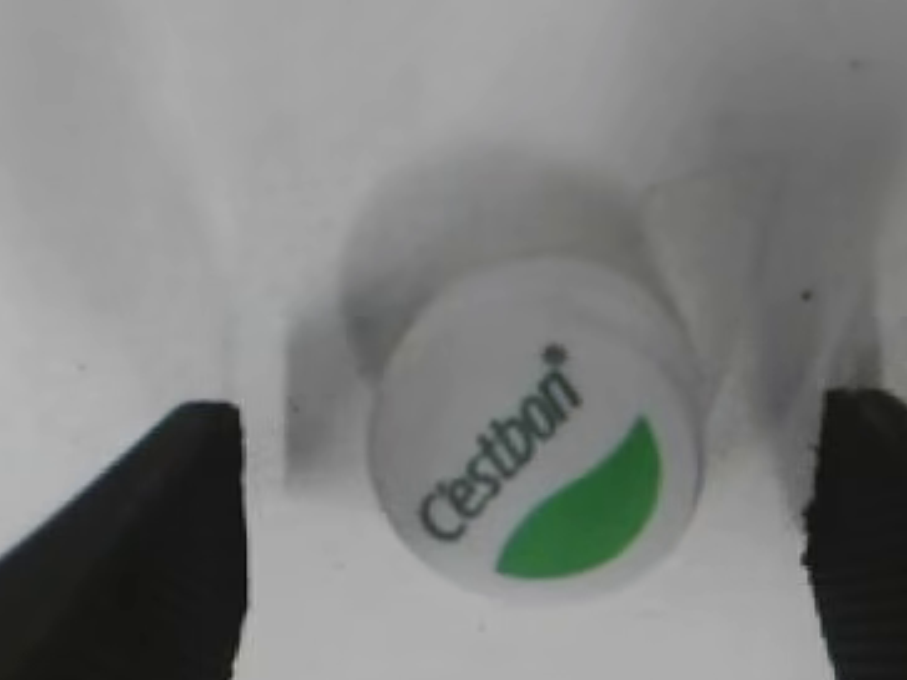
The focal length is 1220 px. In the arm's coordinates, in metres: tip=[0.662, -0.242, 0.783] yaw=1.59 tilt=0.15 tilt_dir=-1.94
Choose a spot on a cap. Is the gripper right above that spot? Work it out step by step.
Cap: pixel (531, 452)
Going straight down, the gripper lands at: (533, 489)
Offset right in the picture ≈ 0.001 m
Offset up in the picture ≈ 0.011 m
Picture right, in the arm's axes = (cos(yaw), sin(yaw)) = (cos(1.59), sin(1.59)) = (-0.019, 1.000)
Picture up, in the arm's axes = (-sin(yaw), cos(yaw)) = (-1.000, -0.019)
Move = offset right × picture right + offset up × picture up = 0.001 × (-0.019, 1.000) + 0.011 × (-1.000, -0.019) = (-0.011, 0.001) m
Goal = tip + move = (0.662, -0.242) + (-0.011, 0.001) = (0.651, -0.241) m
Length of the move = √((-0.011)² + 0.001²) = 0.011 m
Lined up (within 0.02 m)? 0.011 < 0.02, so yes
